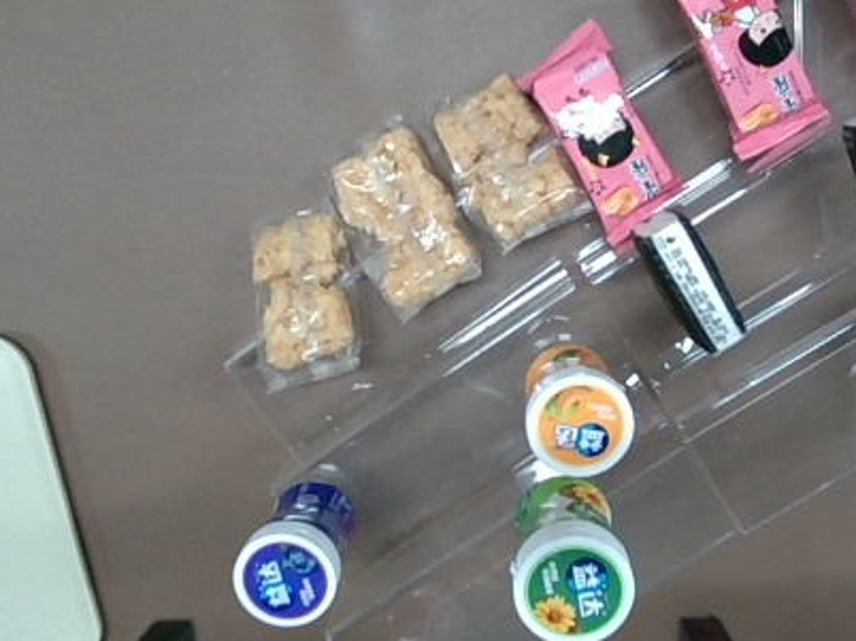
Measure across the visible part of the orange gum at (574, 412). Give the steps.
Actual size ~ 5.5 cm
Opposite edges: (524, 412), (633, 412)
Size in pixels = 633 - 524 = 109 px
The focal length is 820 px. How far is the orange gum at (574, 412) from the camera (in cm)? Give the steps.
Distance from the camera = focal length * actual size / size in pixels = 820 * 5.5 / 109 = 41.4 cm
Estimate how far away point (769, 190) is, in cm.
55.8
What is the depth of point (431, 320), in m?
0.581
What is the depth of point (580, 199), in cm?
50.9
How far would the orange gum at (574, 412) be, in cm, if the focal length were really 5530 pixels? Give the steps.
Distance from the camera = focal length * actual size / size in pixels = 5530 * 5.5 / 109 = 279.0 cm
